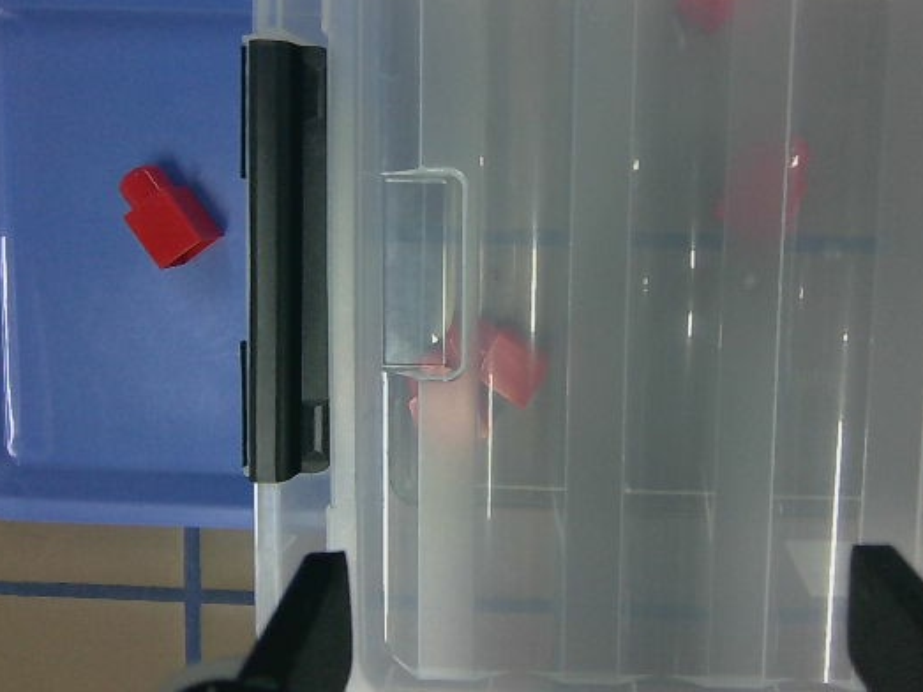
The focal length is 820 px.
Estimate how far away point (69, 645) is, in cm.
51.8
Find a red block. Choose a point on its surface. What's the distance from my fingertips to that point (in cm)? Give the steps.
Where the fingertips would meet: pixel (594, 565), depth ≈ 16.0 cm
Red block: pixel (175, 228), depth ≈ 45.2 cm
Forward = object depth − fingertip depth = 45.2 − 16.0 = 29.2 cm
Right of the fingertips ≈ -20.8 cm
Down from the fingertips ≈ -8.1 cm
Straight-line distance = √(forward² + right² + down²) = √(29.2² + (-20.8)² + (-8.1)²) = 36.8 cm
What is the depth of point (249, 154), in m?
0.309
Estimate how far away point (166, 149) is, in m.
0.477
